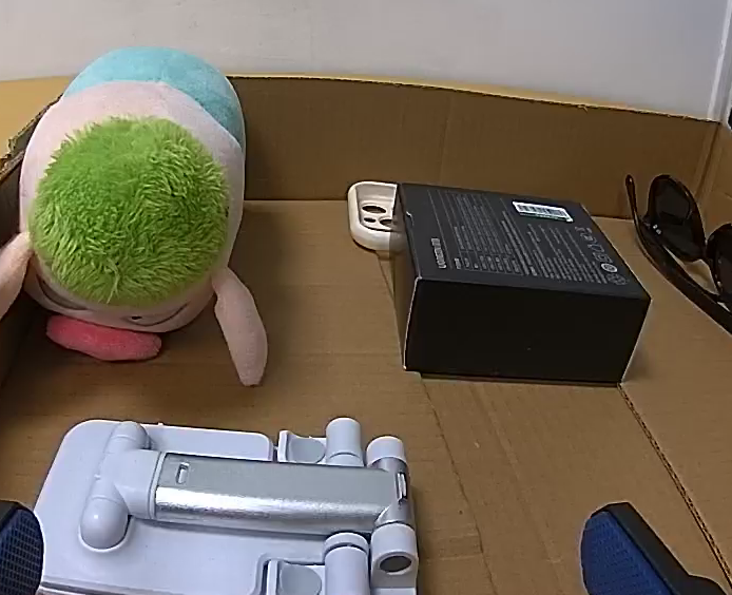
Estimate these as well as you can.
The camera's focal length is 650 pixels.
Input: Checking: how far is the surface at <354, 244> from my camera right now?
Output: About 36.0 cm
Input: How far are the grey phone stand at <233, 520> and the surface at <90, 318> from each other?
Output: About 10.7 cm
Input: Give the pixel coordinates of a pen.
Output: Not found
Input: Using depth, how far is the surface at <161, 591> from the surface at <716, 363>?
Output: About 27.7 cm
Input: How far back from the lens is the white case?
Output: About 37.2 cm
Input: Give the pixel coordinates of the black box.
Output: <518, 283>
